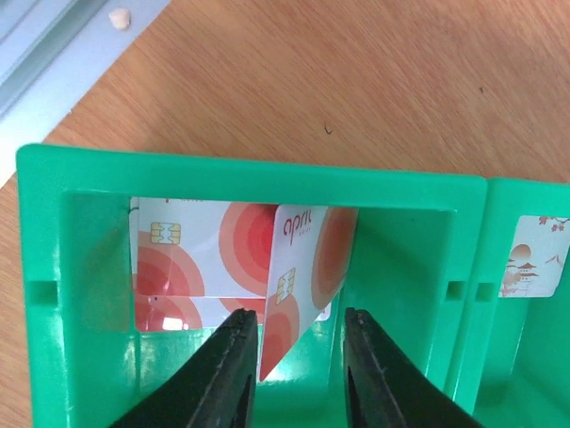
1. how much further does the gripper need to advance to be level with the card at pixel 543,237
9 centimetres
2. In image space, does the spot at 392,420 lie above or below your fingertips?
Below
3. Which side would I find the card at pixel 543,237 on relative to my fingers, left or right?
Right
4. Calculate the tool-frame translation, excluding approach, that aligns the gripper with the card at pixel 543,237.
Right: 12 centimetres; down: 3 centimetres
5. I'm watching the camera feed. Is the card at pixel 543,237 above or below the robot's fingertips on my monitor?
Above
